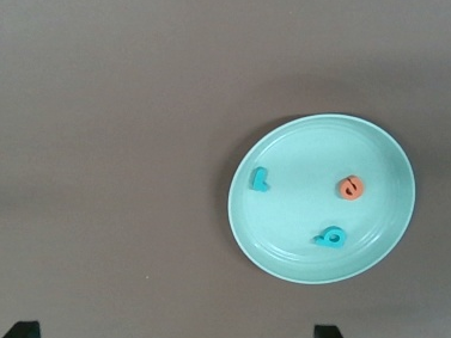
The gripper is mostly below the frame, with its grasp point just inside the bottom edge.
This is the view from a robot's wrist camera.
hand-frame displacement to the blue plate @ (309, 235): 124 mm to the right, then 61 mm down, then 356 mm forward
